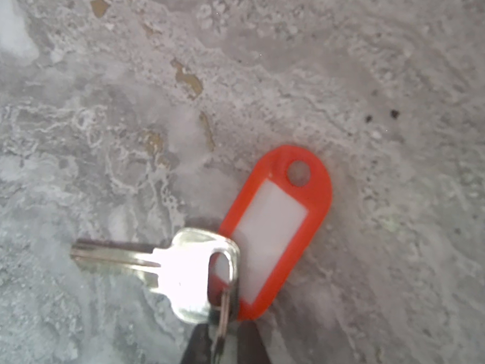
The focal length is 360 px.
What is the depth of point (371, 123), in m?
0.093
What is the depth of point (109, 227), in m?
0.109
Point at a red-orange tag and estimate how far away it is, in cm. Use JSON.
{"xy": [278, 209], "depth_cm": 9.7}
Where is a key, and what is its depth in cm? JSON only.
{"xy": [171, 268], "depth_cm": 10.4}
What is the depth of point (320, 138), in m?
0.095
